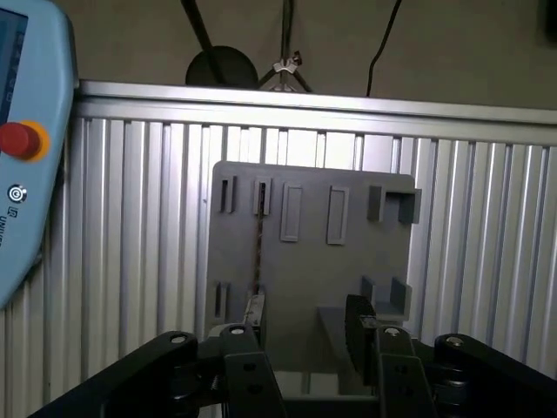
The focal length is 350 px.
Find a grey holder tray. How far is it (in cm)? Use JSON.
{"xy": [337, 225], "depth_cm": 34.6}
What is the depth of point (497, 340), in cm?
37.3
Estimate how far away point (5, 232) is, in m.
0.315
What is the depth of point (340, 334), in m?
0.294
